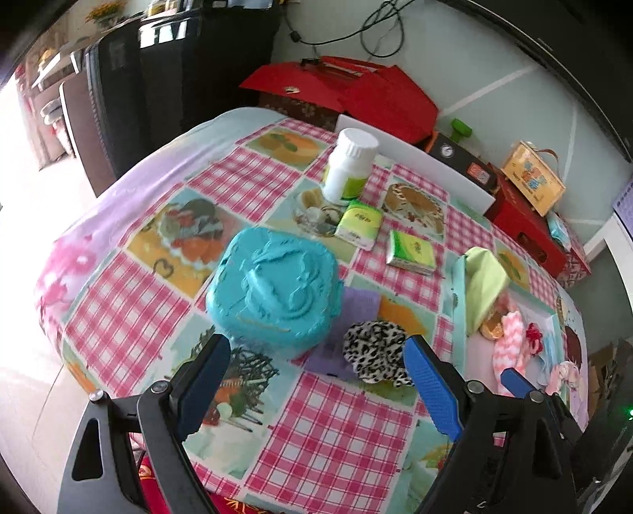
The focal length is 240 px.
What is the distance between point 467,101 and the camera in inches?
19.61

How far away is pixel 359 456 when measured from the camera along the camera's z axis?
16.8 centimetres

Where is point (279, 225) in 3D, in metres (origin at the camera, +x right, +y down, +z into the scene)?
(-0.044, -0.057, 0.290)

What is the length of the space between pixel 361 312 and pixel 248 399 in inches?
5.23

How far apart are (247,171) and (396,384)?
1.102ft

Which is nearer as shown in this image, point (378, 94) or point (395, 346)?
point (395, 346)

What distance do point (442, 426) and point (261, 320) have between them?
0.110 metres

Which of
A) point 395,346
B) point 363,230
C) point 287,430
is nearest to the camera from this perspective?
point 287,430

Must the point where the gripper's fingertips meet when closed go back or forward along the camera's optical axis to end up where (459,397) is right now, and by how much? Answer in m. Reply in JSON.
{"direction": "back", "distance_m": 0.067}

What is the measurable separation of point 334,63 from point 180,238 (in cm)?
54.1

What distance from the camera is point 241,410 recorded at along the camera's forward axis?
0.571 feet

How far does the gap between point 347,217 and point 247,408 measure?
0.235 m

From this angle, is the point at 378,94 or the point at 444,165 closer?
the point at 378,94

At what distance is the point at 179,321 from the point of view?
0.203 meters

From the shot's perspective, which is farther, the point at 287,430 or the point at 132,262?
the point at 132,262

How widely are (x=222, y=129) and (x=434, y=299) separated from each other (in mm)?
455

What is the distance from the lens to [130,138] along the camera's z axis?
42.9 centimetres

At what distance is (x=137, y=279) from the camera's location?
0.209 m

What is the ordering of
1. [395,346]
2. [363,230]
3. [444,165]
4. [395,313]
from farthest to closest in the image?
[444,165] > [363,230] > [395,313] > [395,346]

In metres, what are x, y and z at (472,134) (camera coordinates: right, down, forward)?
(0.506, -0.443, 0.568)

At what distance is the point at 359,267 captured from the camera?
0.280 meters

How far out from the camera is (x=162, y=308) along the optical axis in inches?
8.02

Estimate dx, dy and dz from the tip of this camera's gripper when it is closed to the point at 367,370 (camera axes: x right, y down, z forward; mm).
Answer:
(42, 45, 51)

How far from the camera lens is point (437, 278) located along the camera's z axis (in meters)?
0.300

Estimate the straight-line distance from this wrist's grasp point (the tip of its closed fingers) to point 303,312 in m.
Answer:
0.019

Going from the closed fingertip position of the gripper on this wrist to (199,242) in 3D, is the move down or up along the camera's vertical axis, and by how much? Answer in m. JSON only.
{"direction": "up", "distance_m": 0.068}

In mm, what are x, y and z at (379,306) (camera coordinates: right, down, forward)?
(70, 38, 256)
